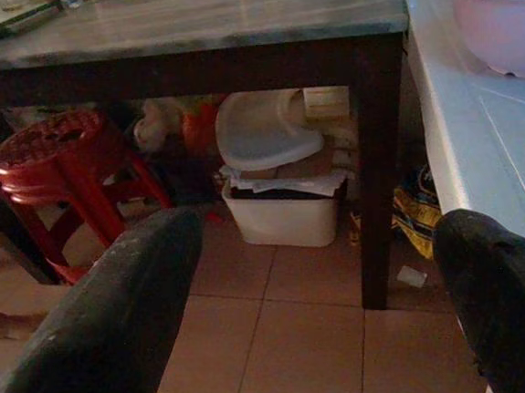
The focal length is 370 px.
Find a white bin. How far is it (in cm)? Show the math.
Position in the image: (285, 222)
Edges: (231, 210), (335, 228)
Size in pixels = √((335 − 231)² + (228 − 210)²) = 106 px
Physical size ≈ 28.8 cm
Distance = focal length × physical size ÷ size in pixels = 370 × 28.8 ÷ 106 = 100.5 cm
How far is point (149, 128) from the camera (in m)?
1.196
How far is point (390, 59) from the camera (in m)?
0.478
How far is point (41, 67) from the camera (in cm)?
55.4
